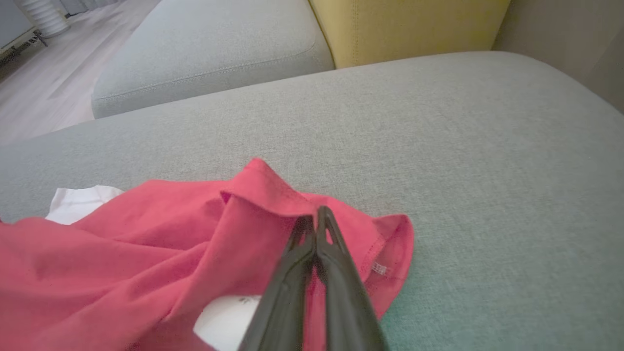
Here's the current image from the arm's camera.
> How far into the scene is pixel column 345, row 226, counting from the camera?
1) 49 centimeters
2) 16 centimeters
3) 28 centimeters
2
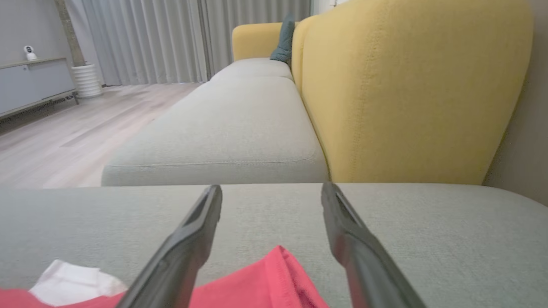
> How far into the scene is pixel column 374, row 107, counting from the camera?
1) 46 centimeters
2) 27 centimeters
3) 10 centimeters
4) 17 centimeters
1
